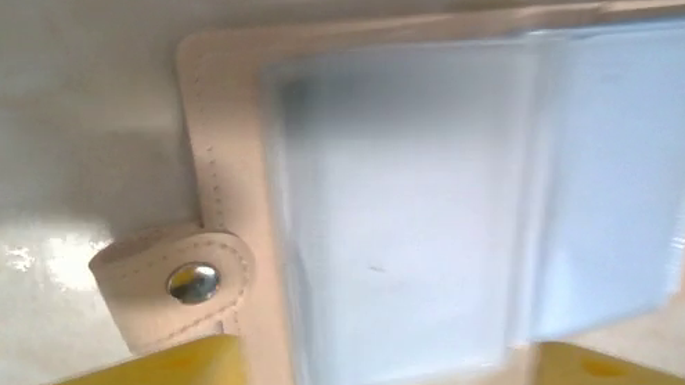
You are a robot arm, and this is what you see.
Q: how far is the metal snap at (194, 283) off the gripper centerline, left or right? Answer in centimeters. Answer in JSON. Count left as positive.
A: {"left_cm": 4.1}
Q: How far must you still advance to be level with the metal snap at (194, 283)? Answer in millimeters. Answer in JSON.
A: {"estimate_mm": 22}
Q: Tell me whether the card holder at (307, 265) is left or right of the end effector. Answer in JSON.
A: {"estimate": "left"}
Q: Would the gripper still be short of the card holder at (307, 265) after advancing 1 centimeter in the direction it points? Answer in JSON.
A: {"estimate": true}
